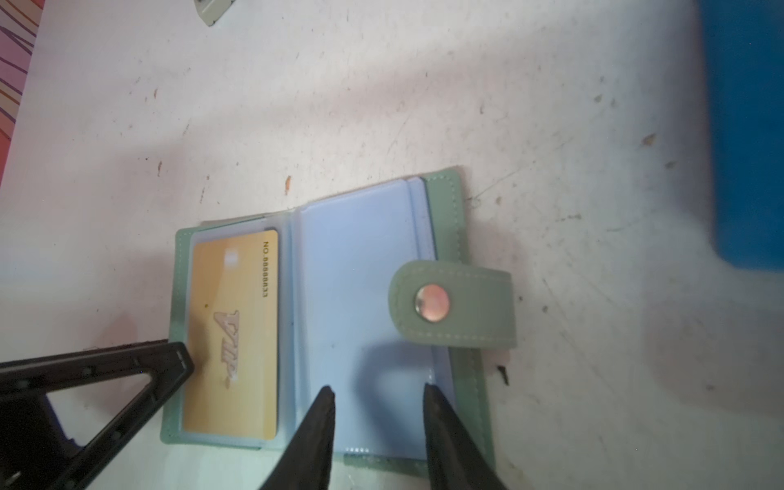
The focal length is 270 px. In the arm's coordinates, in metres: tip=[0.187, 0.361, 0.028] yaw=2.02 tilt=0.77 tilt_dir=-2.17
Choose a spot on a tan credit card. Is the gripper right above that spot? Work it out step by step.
Tan credit card: at (230, 405)
Where the gripper would land: (383, 392)
Error right in the picture ≈ -0.073 m
Error up in the picture ≈ -0.013 m
Picture right, in the arm's axes = (cos(yaw), sin(yaw)) = (cos(2.02), sin(2.02)) = (-0.434, 0.901)
Picture up, in the arm's axes = (-sin(yaw), cos(yaw)) = (-0.901, -0.434)
Move = error right * picture right + error up * picture up = -0.073 * (-0.434, 0.901) + (-0.013) * (-0.901, -0.434) = (0.043, -0.060) m
Goal = tip + move = (0.187, 0.361) + (0.043, -0.060) = (0.230, 0.301) m
Length of the move = sqrt(0.043^2 + (-0.060)^2) = 0.074 m
Lined up (within 0.02 m)? 0.074 >= 0.02, so no
